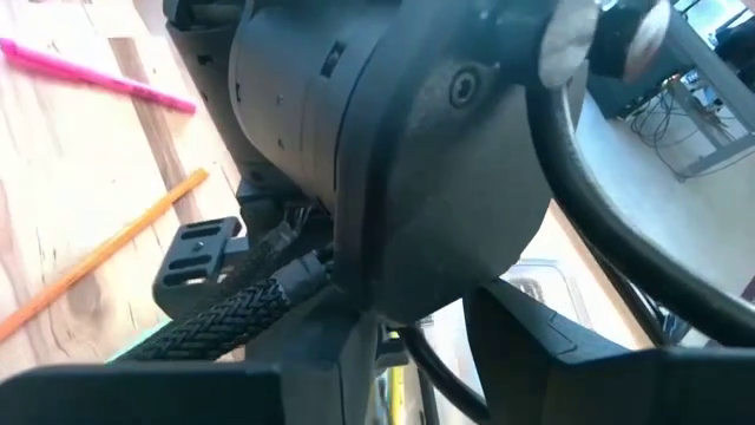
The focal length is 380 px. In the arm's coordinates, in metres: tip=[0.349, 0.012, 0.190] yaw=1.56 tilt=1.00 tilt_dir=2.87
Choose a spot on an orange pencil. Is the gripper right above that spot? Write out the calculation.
Orange pencil: pixel (113, 243)
Spot straight below the gripper: (418, 278)
Error right in the picture ~ -0.135 m
Error up in the picture ~ 0.085 m
Picture right, in the arm's axes = (cos(yaw), sin(yaw)) = (cos(1.56), sin(1.56)) = (0.011, 1.000)
Picture up, in the arm's axes = (-sin(yaw), cos(yaw)) = (-1.000, 0.011)
Move = error right * picture right + error up * picture up = -0.135 * (0.011, 1.000) + 0.085 * (-1.000, 0.011) = (-0.086, -0.134) m
Goal = tip + move = (0.349, 0.012) + (-0.086, -0.134) = (0.263, -0.122) m
Distance to move = sqrt((-0.086)**2 + (-0.134)**2) = 0.159 m
Lined up (within 0.02 m)? 0.159 >= 0.02, so no
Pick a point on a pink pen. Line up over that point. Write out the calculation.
Pink pen: pixel (25, 57)
Spot straight below the gripper: (418, 278)
Error right in the picture ~ -0.243 m
Error up in the picture ~ 0.227 m
Picture right, in the arm's axes = (cos(yaw), sin(yaw)) = (cos(1.56), sin(1.56)) = (0.011, 1.000)
Picture up, in the arm's axes = (-sin(yaw), cos(yaw)) = (-1.000, 0.011)
Move = error right * picture right + error up * picture up = -0.243 * (0.011, 1.000) + 0.227 * (-1.000, 0.011) = (-0.230, -0.241) m
Goal = tip + move = (0.349, 0.012) + (-0.230, -0.241) = (0.119, -0.229) m
Distance to move = sqrt((-0.230)**2 + (-0.241)**2) = 0.333 m
Lined up before the move (within 0.02 m)? 0.333 >= 0.02, so no
